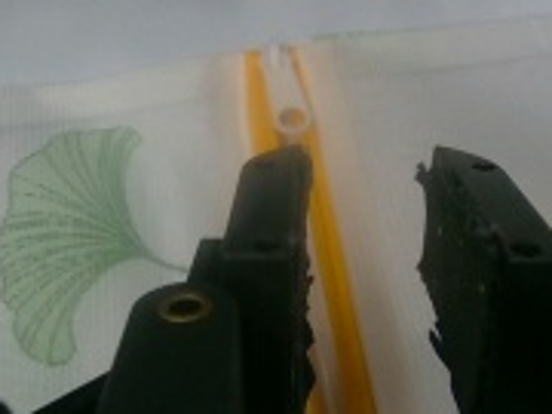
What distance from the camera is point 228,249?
0.246 ft

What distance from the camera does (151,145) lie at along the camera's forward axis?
0.159 m

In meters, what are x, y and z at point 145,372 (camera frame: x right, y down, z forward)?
(-0.011, 0.014, 0.059)

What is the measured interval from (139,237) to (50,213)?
0.023 metres

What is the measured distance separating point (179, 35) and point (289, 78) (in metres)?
0.033

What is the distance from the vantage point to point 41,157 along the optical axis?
0.519 ft

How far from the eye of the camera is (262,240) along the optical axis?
7.6cm

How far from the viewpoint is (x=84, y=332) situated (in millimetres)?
126

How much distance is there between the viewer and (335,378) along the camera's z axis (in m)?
0.114

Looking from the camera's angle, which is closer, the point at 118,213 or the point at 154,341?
the point at 154,341

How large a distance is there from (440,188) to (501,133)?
68mm

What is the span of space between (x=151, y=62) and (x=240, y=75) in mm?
24

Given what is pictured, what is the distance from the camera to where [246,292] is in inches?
2.90

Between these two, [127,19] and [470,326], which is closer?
[470,326]

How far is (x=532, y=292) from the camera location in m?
0.071

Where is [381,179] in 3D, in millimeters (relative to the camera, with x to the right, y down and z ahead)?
(24, -6, 148)

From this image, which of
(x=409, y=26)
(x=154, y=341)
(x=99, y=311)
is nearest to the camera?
(x=154, y=341)
